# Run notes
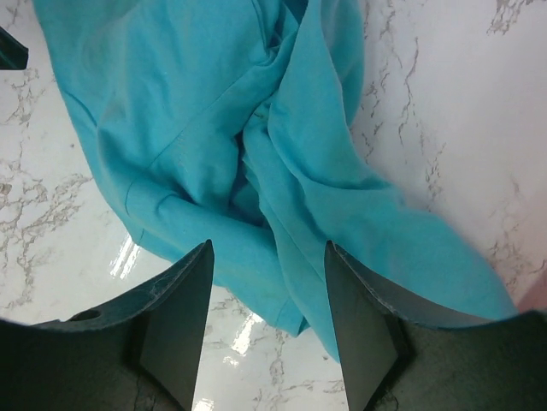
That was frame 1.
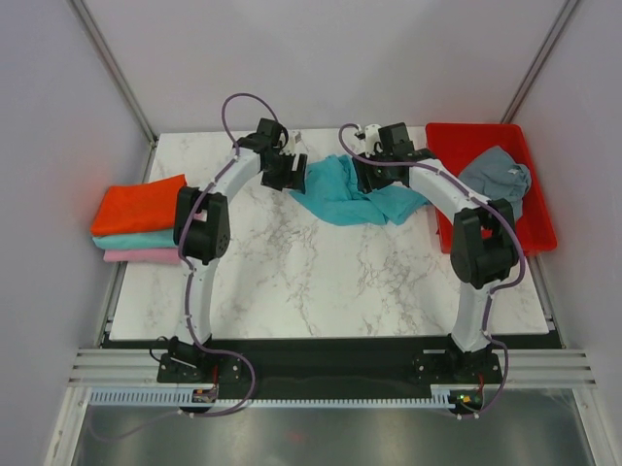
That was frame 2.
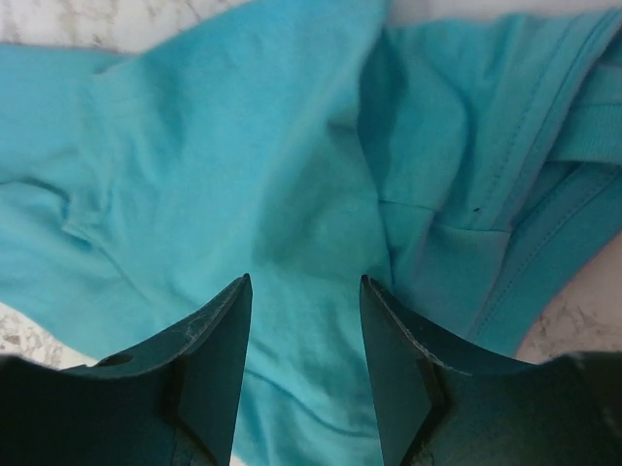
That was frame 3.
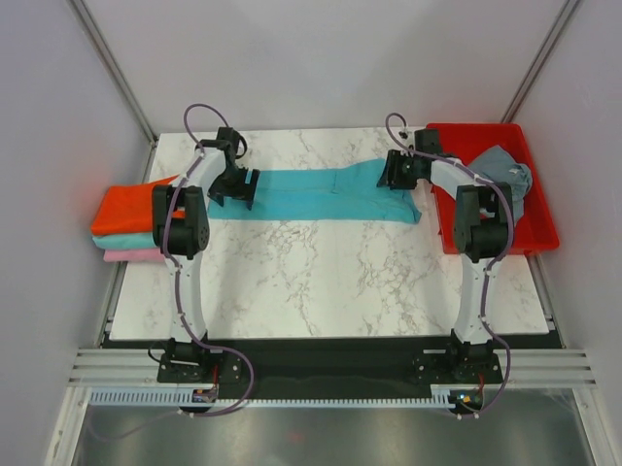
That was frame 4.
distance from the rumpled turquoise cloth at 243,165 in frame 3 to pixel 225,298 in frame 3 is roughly 65 mm
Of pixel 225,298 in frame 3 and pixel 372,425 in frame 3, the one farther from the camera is pixel 372,425 in frame 3.
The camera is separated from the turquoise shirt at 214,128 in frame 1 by 193 mm.
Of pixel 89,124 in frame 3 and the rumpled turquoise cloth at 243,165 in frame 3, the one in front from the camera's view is the rumpled turquoise cloth at 243,165 in frame 3.
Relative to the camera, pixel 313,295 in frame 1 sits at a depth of 203 mm.
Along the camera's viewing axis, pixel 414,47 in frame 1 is 220 mm out.
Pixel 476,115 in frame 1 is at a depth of 224 mm.
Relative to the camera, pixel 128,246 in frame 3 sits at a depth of 199 mm.
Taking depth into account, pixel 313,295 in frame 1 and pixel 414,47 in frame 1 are 175 mm apart.
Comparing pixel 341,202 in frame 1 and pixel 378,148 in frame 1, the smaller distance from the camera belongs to pixel 341,202 in frame 1.
